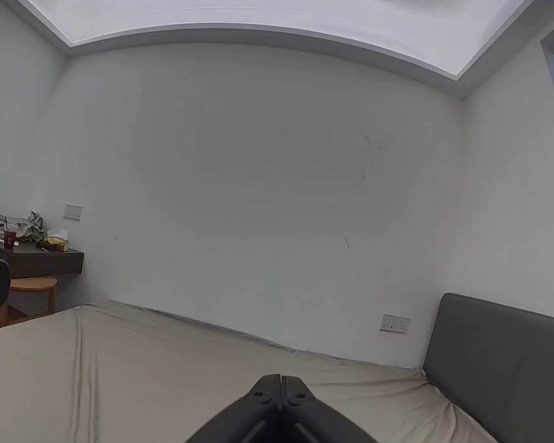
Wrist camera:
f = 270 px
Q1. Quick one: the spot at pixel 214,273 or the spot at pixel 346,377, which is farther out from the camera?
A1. the spot at pixel 214,273

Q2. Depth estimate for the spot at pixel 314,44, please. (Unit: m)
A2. 1.57 m

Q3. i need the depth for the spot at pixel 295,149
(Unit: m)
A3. 1.55 m

